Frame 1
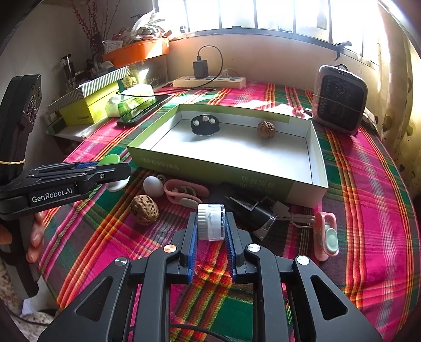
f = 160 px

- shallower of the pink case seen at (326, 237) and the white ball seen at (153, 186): The pink case.
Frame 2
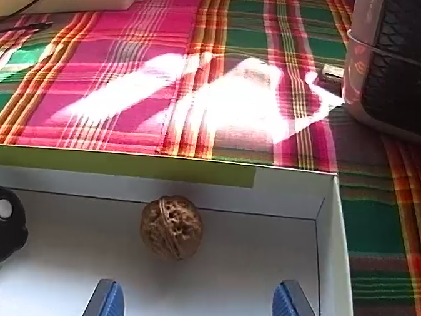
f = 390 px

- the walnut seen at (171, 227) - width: 1 in.
